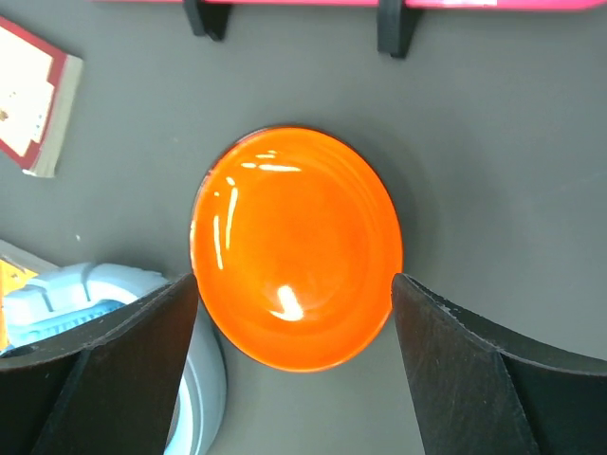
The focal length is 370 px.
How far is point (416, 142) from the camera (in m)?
0.215
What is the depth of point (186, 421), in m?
0.261
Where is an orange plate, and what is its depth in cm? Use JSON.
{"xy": [296, 244], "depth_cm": 24.4}
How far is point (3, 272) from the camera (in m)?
0.421
